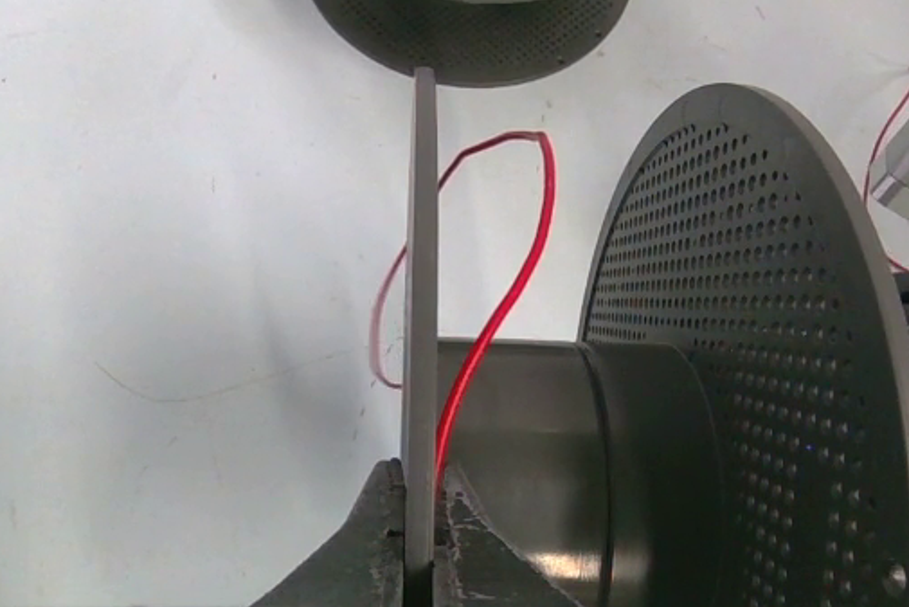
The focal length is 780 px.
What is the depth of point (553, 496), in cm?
15.4
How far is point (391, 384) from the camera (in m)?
0.373
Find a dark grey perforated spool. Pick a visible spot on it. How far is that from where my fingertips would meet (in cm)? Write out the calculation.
Where the fingertips would meet: at (423, 482), depth: about 14.9 cm
Dark grey perforated spool: at (492, 44), depth: about 42.1 cm
Forward = object depth - fingertip depth = 42.1 - 14.9 = 27.2 cm
Right of the fingertips: about 3.4 cm
Down from the fingertips: about -20.3 cm
Straight-line distance = sqrt(forward^2 + right^2 + down^2) = sqrt(27.2^2 + 3.4^2 + (-20.3)^2) = 34.1 cm
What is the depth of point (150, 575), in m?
0.340
